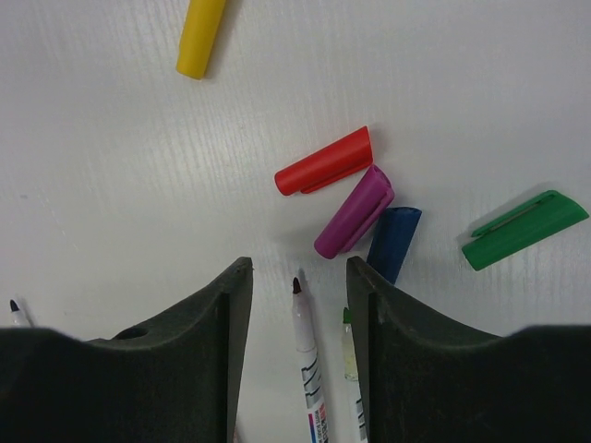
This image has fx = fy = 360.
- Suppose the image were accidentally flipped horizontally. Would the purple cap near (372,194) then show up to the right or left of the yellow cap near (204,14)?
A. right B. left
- B
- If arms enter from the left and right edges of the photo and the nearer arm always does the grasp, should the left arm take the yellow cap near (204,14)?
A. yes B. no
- A
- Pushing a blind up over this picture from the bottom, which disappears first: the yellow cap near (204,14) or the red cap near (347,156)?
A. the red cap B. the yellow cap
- A
